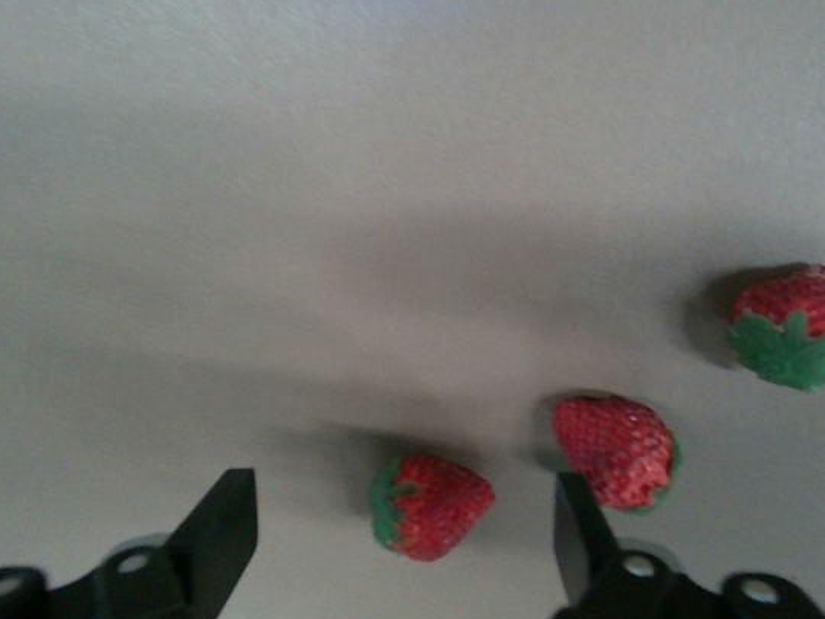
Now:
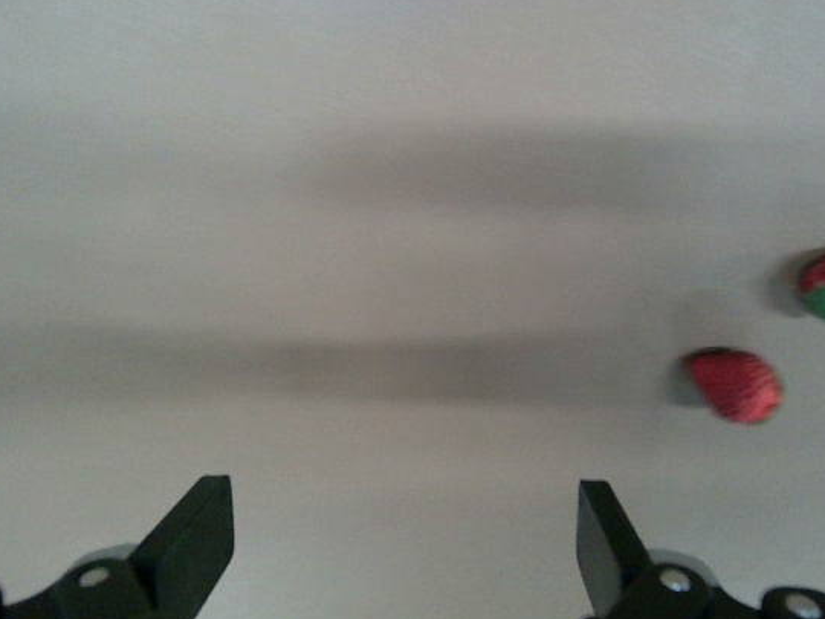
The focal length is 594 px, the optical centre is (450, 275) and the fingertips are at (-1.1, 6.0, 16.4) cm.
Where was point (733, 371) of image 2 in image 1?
[604, 425]
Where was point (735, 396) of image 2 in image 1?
[601, 462]
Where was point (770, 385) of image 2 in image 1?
[656, 455]
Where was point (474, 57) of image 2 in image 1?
out of view
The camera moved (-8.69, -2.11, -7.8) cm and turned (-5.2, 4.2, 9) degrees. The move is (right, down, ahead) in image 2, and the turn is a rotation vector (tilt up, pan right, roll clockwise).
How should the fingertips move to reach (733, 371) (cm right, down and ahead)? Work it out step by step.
Same point in image 1: (604, 425)
Lens distortion: small
Corrected for the turn = (604, 425) rotated by (5.2, -4.2, -9) degrees = (573, 345)
Shift in x = 573 - 733 = -160 px
Pixels from centre = 573 - 450 = 123 px
Depth = (focal length * move right - pixels from centre * move ahead) / shift = (594 * (-8.69) - 123 * (-7.8)) / (-160) = (-5161.86 - (-959.4)) / (-160) = -4202.46 / (-160) = 26.3 cm
Right of the camera = (x - centre x) * depth / focal length = (733 - 450) * 26.3 / 594 = 12.5 cm
Down from the camera = (y - centre y) * depth / focal length = (371 - 275) * 26.3 / 594 = 4.3 cm
From the fingertips = (right, down, depth) - fingertips = (12.5, 4.3, 26.3) - (-1.1, 6.0, 16.4) = (13.6, -1.7, 9.9) cm
Between the fingers? no
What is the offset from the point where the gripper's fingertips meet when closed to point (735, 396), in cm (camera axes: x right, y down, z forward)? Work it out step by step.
Same point in image 1: (601, 462)
Lens distortion: small
Corrected for the turn = (601, 462) rotated by (5.2, -4.2, -9) degrees = (575, 380)
Shift in x = 575 - 735 = -160 px
Pixels from centre = 575 - 450 = 125 px
Depth = (focal length * move right - pixels from centre * move ahead) / shift = (594 * (-8.69) - 125 * (-7.8)) / (-160) = (-5161.86 - (-975)) / (-160) = -4186.86 / (-160) = 26.2 cm
Right of the camera ≈ 12.7 cm
Down from the camera ≈ 5.4 cm
From the fingertips = (right, down, depth) - fingertips = (12.7, 5.4, 26.2) - (-1.1, 6.0, 16.4) = (13.8, -0.6, 9.8) cm
Between the fingers? no
